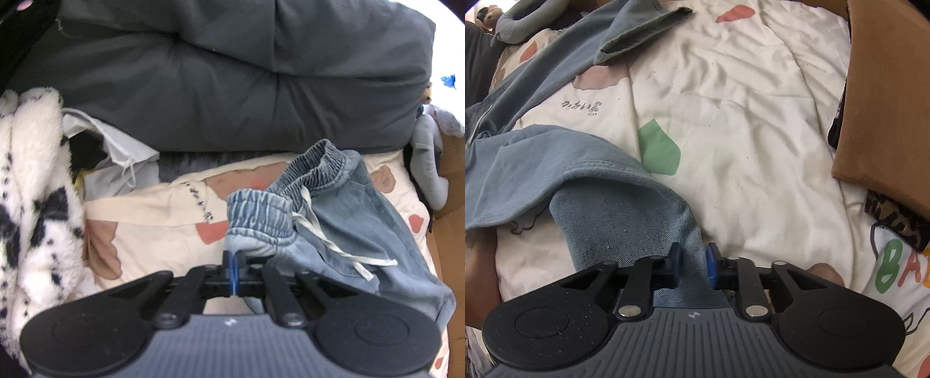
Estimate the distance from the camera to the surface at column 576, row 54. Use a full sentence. The surface at column 576, row 54 is at a depth of 30.3 centimeters.
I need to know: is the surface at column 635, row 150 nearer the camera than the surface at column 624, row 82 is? Yes.
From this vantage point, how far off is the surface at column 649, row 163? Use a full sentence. In camera coordinates, the surface at column 649, row 163 has a depth of 20.8 centimeters.
